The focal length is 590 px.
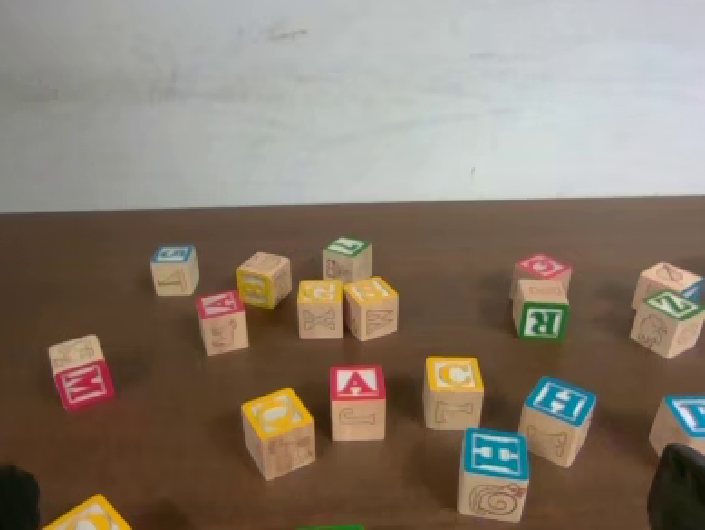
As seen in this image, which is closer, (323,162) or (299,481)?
(299,481)

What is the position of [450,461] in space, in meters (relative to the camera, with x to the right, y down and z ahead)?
(0.053, 0.106, 0.317)

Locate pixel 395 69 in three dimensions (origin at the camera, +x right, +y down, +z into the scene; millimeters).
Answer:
(40, -184, 565)

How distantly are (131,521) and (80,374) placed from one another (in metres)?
0.104

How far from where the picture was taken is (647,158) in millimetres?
616

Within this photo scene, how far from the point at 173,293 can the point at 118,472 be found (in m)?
0.184

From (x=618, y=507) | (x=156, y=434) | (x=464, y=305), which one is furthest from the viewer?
(x=464, y=305)

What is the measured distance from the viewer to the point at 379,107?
58.3 centimetres

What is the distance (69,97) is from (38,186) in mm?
107

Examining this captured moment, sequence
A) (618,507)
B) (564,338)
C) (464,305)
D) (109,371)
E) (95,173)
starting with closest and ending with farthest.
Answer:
(618,507) < (109,371) < (564,338) < (464,305) < (95,173)

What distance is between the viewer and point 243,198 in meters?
0.624

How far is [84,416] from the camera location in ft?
1.137

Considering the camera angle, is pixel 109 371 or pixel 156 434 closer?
pixel 156 434

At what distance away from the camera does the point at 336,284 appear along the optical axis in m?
0.421

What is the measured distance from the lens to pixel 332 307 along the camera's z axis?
1.326 feet

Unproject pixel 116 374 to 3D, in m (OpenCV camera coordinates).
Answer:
(-0.157, 0.073, 0.381)

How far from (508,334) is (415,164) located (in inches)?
9.85

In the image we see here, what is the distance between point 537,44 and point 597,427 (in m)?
0.370

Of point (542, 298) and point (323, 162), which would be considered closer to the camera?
point (542, 298)

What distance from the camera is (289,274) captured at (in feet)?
1.509

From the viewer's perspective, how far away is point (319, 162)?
608 millimetres

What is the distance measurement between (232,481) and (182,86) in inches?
15.77

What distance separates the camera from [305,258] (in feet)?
1.719
